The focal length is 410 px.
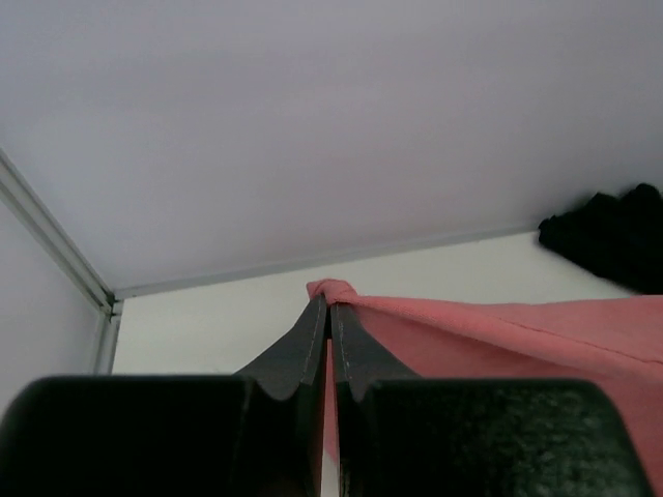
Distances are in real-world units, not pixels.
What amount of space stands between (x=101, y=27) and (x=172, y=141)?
15.7 cm

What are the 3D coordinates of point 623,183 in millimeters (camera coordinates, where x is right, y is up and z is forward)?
(591, 146, 821)

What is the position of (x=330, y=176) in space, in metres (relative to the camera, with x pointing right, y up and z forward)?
(-0.005, 0.129, 0.670)

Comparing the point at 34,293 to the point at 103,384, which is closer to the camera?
the point at 103,384

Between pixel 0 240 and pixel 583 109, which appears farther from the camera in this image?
pixel 583 109

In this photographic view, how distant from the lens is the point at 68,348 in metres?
0.656

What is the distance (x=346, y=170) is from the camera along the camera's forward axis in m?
0.665

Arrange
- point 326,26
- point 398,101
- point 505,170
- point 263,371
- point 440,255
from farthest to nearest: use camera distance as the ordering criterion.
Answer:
point 440,255 > point 505,170 > point 398,101 > point 326,26 > point 263,371

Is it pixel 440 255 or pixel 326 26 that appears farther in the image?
pixel 440 255

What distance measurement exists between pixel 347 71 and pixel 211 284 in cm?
45.3

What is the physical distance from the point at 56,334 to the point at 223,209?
324mm

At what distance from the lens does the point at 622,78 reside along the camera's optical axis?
2.060ft

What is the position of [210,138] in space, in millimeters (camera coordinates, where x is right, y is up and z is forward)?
(-176, 167, 578)

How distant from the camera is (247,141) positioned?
59.3 cm

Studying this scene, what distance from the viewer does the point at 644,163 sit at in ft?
2.572

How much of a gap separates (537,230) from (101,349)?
865 mm

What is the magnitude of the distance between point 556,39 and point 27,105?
70.4cm

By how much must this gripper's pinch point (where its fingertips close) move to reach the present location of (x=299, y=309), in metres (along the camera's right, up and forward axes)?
(-0.059, -0.079, 0.575)

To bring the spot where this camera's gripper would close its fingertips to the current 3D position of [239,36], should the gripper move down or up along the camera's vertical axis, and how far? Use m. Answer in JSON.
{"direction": "up", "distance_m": 0.279}

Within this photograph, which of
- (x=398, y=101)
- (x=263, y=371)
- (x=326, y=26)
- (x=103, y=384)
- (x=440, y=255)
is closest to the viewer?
(x=103, y=384)

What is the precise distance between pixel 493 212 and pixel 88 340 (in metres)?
0.789

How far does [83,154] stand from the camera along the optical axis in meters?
0.563

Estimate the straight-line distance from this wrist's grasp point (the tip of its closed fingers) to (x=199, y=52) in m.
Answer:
0.459

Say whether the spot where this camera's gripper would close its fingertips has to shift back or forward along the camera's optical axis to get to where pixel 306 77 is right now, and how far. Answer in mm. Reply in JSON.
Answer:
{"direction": "forward", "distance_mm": 387}

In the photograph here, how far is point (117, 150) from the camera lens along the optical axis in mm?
567

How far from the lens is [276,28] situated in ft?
1.590

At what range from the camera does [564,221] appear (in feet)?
2.674
